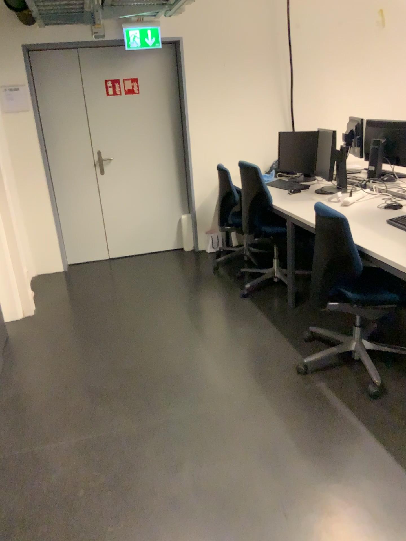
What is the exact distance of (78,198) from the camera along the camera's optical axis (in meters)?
4.46

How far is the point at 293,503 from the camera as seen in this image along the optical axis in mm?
1745

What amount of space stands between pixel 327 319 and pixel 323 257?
0.93m

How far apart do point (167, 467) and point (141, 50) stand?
3601 millimetres

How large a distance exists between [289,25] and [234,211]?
1.86 m

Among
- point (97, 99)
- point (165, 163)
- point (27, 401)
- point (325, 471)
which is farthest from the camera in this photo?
point (165, 163)

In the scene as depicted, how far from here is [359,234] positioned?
8.18 ft

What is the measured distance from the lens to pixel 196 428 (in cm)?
218

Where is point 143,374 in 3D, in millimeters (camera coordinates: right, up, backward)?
(-343, -645, -2668)

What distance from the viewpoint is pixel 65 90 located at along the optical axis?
414cm

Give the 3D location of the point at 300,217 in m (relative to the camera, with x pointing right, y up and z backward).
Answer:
(0.66, 0.32, -3.05)

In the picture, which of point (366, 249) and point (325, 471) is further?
point (366, 249)

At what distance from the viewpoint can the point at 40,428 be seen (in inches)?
88.8

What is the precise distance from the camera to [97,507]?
1.79 m

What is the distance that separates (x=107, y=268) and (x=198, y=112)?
1.75 metres

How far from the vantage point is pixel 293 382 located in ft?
8.13

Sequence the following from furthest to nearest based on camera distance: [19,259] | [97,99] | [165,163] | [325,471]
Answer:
[165,163]
[97,99]
[19,259]
[325,471]

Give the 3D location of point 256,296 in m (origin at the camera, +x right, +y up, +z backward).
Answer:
(0.43, -0.25, -3.58)

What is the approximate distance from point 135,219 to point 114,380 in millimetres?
2369

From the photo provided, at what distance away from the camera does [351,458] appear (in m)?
1.94

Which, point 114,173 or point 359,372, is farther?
point 114,173

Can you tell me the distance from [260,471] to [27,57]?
3.75m

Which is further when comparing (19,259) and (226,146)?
(226,146)
